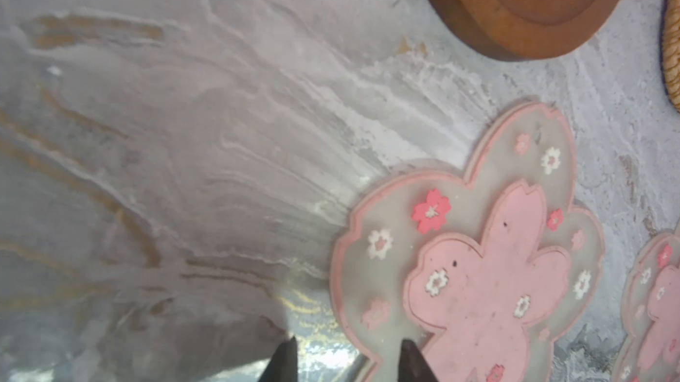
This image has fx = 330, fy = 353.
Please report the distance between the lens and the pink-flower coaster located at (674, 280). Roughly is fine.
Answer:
0.22 m
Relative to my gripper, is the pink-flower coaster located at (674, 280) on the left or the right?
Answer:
right
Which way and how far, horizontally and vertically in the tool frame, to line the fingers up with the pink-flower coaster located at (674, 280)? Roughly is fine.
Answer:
right 0.23 m and down 0.08 m
